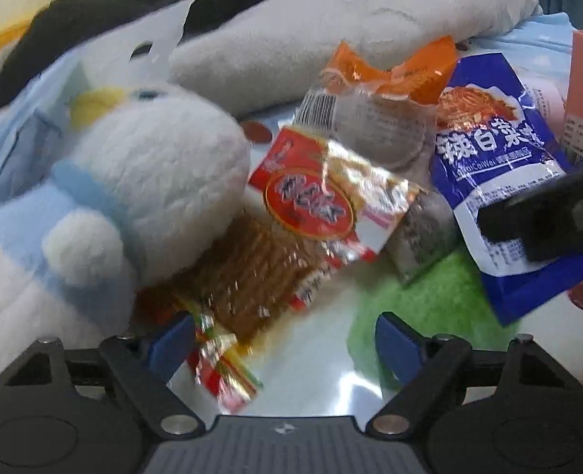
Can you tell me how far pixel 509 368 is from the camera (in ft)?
0.25

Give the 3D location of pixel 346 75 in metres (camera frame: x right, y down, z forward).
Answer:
(0.032, -0.094, 0.192)

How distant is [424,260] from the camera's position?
0.17 metres

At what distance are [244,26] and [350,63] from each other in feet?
0.61

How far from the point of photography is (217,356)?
15.3 cm

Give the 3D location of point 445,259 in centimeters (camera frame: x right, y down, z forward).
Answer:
(7.7, 1.1, 16.9)

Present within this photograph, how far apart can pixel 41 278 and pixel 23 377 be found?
3.3cm

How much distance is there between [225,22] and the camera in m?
0.41

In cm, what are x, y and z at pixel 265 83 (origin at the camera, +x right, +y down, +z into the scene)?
(-2.3, -14.0, 30.7)

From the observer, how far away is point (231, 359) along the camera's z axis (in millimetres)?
151

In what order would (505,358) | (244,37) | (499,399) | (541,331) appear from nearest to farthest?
(499,399) < (505,358) < (541,331) < (244,37)

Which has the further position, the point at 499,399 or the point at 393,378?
the point at 393,378

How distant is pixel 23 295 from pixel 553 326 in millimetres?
211

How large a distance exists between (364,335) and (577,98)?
21.4 cm

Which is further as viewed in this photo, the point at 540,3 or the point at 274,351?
the point at 540,3

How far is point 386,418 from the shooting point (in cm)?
6.3

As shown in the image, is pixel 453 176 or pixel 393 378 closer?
pixel 393 378

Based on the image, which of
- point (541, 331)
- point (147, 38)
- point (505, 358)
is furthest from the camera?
point (147, 38)

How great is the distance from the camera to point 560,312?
0.14 metres

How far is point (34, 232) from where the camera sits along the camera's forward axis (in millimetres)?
97

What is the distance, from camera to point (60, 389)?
2.39 inches

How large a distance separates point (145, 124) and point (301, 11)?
1.066ft
